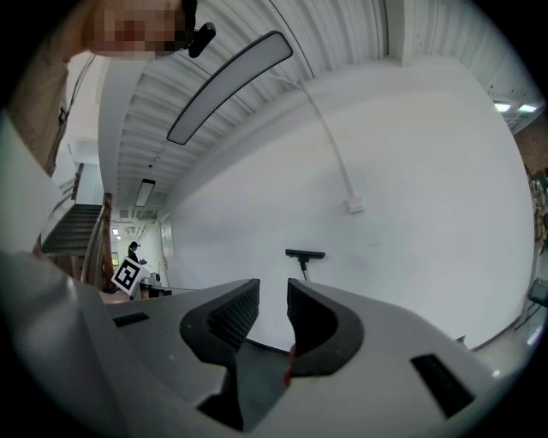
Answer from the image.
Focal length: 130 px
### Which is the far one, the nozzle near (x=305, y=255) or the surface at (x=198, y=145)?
The surface at (x=198, y=145) is the more distant one.

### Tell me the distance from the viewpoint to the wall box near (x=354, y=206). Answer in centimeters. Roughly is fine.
About 73cm from the camera.

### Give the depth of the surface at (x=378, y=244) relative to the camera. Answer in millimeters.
657mm, roughly.

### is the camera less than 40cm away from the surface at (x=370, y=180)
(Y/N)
N

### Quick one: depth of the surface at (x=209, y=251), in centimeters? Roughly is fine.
Approximately 153cm.

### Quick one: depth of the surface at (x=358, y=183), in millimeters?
726mm or so.

